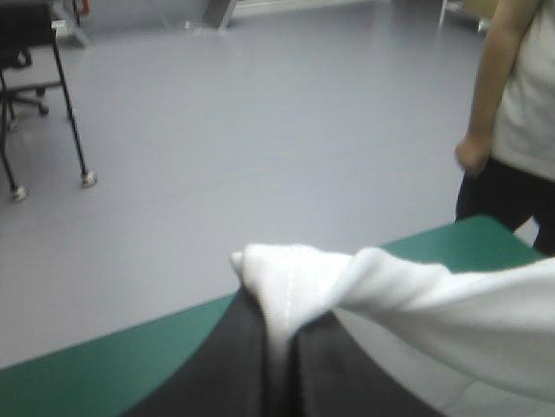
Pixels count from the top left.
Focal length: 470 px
- What's the range from the camera to pixel column 35, row 237 (metres)?
- I'd estimate 2.17 m.
- In terms of distance to the camera, which is greater: pixel column 185, row 89 or pixel column 323, row 337?
- Pixel column 185, row 89.
- Tell me the distance from the viewpoint to pixel column 189, row 314. (in metres)
- Close to 0.85 m.
- I'd like the distance from the camera to pixel column 231, row 78. (in metres)
- Roughly 3.62 m from the viewpoint.
- Estimate depth: pixel column 199, row 197. (in metres)
- Roughly 2.38 m.
